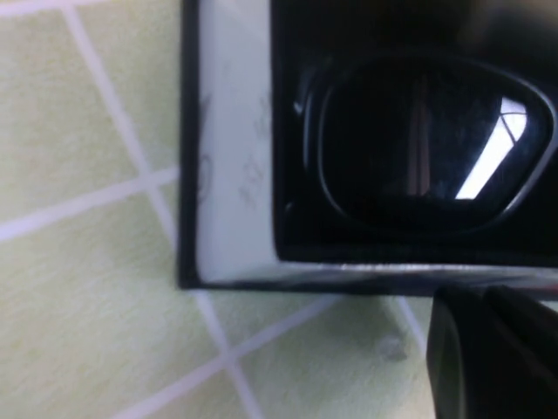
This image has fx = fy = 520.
Q: Quick one: depth of the surface at (x=63, y=22)? (in centimetres)
A: ~11.2 cm
Q: How far does the camera sit from the surface at (x=139, y=276)? (in centimetres)
A: ~10.9 cm
Q: ok so the surface at (x=113, y=385) and the surface at (x=519, y=381), which one is further away from the camera in this shot
A: the surface at (x=113, y=385)
Q: Any idea how far the surface at (x=139, y=276) is from the surface at (x=113, y=385)? (in centimetres)
A: ~2.2 cm
Q: Estimate the camera's range to the surface at (x=187, y=143). (in centimetres)
A: ~11.9 cm
Q: What is the distance between the camera and the surface at (x=195, y=293)? (in centimetres)
A: ~11.3 cm
Q: How far away does the surface at (x=180, y=105) sit from the point where this was shot? (in centimetres)
A: ~12.1 cm
